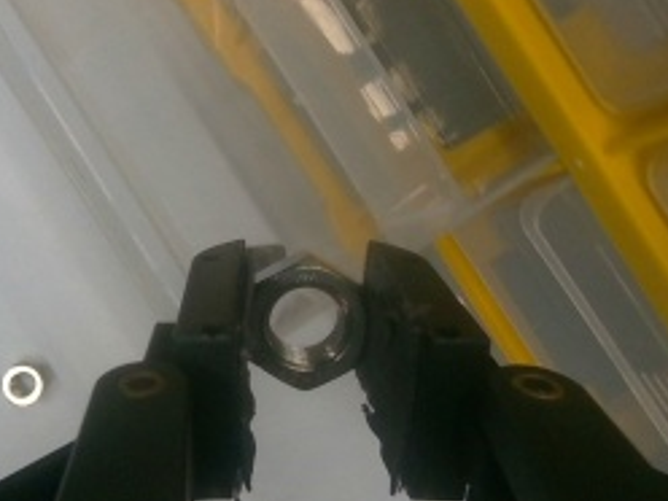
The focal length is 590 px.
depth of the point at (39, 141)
roughly 31.0 cm
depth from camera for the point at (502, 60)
roughly 14.4 cm
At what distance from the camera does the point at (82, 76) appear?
roughly 31.7 cm
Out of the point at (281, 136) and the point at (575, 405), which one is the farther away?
the point at (281, 136)
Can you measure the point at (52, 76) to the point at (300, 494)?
roughly 27.8 cm
